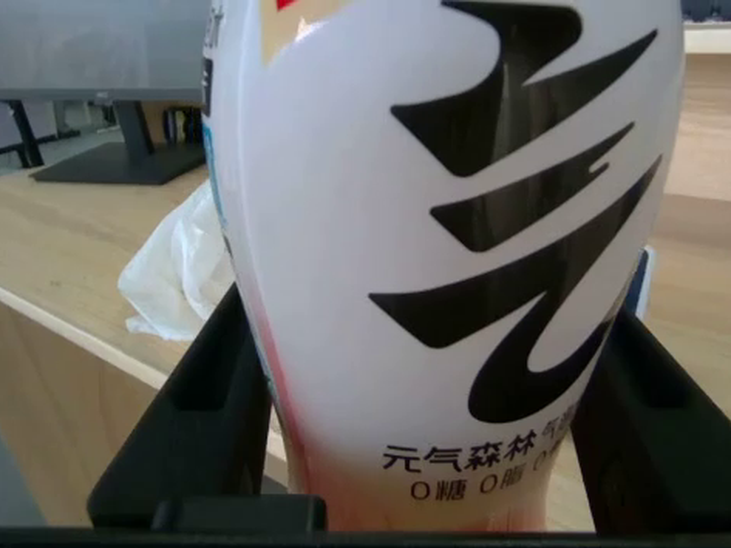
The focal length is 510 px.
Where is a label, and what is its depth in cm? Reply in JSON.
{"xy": [472, 264], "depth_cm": 6.3}
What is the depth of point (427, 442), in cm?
7.7
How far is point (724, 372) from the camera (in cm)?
30.1
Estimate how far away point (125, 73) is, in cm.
72.8
